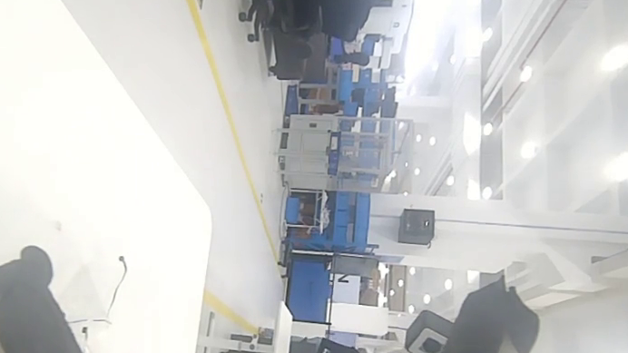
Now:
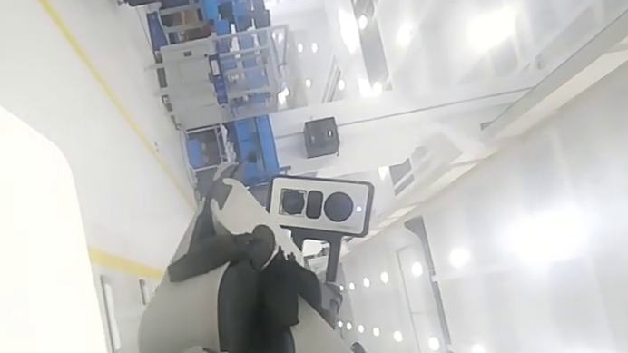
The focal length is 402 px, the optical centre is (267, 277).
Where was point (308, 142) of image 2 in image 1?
[402, 227]
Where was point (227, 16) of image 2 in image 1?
[357, 100]
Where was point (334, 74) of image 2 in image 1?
[445, 170]
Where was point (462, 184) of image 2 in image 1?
[559, 310]
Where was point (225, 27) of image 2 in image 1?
[353, 109]
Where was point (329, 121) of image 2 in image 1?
[429, 213]
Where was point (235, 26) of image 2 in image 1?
[362, 110]
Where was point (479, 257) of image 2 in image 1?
out of view
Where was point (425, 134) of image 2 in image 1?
[528, 250]
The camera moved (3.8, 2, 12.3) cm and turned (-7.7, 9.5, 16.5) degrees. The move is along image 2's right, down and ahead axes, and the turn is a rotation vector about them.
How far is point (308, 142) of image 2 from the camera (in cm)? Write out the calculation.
Same point in image 1: (402, 227)
Lens distortion: small
With the camera's turn undone = (402, 227) rotated by (7.7, -9.5, -16.5) degrees = (308, 147)
Parallax in y = 147 - 142 = 5 px, too small to triangulate
Depth by eye ≈ 586.5 cm
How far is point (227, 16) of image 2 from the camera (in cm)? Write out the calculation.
Same point in image 1: (357, 100)
Lens distortion: small
With the camera's turn undone = (357, 100) rotated by (7.7, -9.5, -16.5) degrees = (229, 24)
Parallax in y = 24 - 16 = 8 px, too small to triangulate
Depth by eye ≈ 557.3 cm
